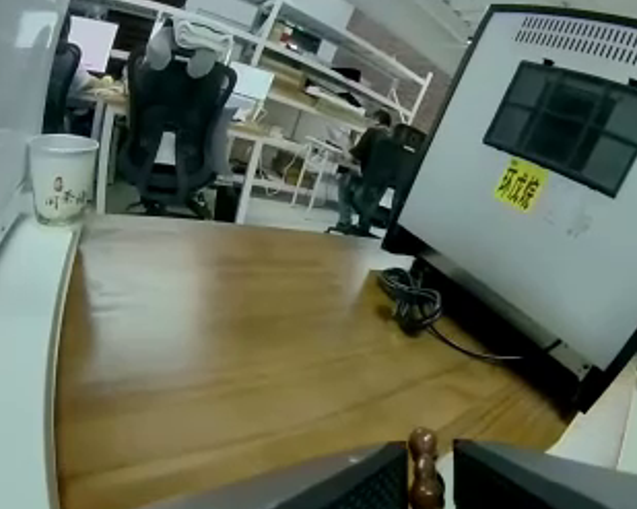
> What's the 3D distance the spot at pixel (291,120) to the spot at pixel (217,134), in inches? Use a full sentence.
A string stretched from the spot at pixel (291,120) to the spot at pixel (217,134) would measure 79.1 in.
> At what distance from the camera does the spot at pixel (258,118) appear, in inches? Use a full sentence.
Along the camera's viewing axis, the spot at pixel (258,118) is 87.0 in out.
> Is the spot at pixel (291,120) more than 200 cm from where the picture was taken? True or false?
True
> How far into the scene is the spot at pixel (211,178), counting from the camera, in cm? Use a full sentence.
The distance between the lens and the spot at pixel (211,178) is 177.0 cm.
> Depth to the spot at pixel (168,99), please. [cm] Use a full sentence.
Measured from the camera, the spot at pixel (168,99) is 141.0 cm away.
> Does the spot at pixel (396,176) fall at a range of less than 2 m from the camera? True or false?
False
